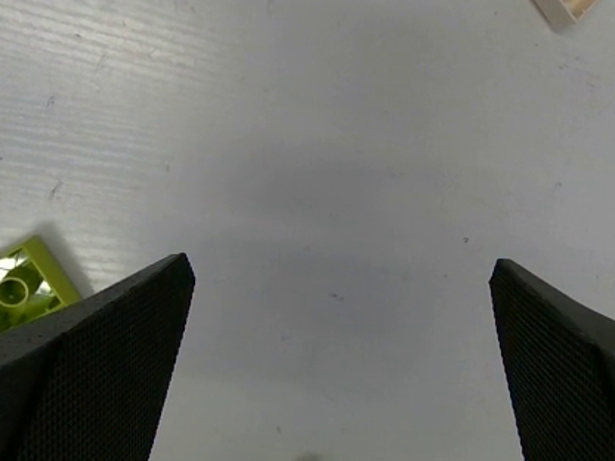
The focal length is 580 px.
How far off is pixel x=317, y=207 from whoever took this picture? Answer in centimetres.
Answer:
29.2 cm
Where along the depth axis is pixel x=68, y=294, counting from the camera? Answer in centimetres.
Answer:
26.9 cm
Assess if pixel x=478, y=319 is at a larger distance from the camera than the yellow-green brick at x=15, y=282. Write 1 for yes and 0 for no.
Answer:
1
